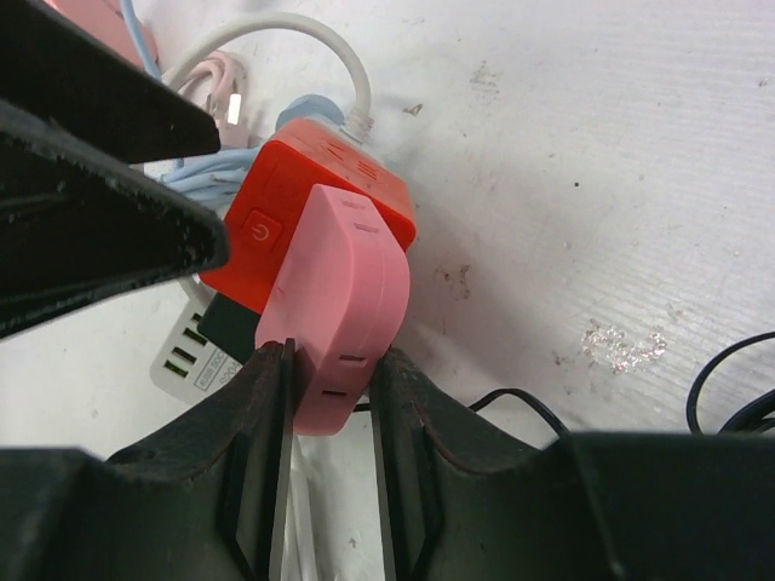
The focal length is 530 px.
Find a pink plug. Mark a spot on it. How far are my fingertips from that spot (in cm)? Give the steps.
Where the fingertips would meet: pixel (333, 354), depth ~ 14.9 cm
Pink plug: pixel (338, 297), depth ~ 12.9 cm
Ahead = object depth - fingertip depth = 12.9 - 14.9 = -2.0 cm
Right of the fingertips ~ 0.2 cm
Down from the fingertips ~ -1.6 cm
Straight-line distance = sqrt(ahead**2 + right**2 + down**2) = sqrt((-2.0)**2 + 0.2**2 + (-1.6)**2) = 2.6 cm
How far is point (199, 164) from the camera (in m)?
0.311
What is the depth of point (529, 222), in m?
0.218
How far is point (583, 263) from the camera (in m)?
0.201
